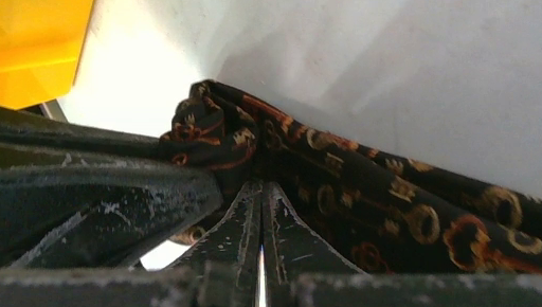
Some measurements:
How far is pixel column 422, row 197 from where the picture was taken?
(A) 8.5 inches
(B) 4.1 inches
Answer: (B)
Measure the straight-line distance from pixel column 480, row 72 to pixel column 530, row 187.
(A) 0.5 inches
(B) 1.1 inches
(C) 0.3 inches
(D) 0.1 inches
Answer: (B)
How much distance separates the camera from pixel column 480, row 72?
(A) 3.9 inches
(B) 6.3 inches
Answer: (A)
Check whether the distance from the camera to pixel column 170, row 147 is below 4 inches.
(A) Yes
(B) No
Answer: (B)
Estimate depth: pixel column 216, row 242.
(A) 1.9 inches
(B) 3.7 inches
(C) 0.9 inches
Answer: (B)
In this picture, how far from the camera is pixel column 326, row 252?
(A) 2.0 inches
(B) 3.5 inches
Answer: (B)
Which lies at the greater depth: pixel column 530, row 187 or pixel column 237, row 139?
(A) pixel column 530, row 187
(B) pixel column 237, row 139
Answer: (B)
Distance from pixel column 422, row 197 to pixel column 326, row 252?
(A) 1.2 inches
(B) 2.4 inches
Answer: (A)
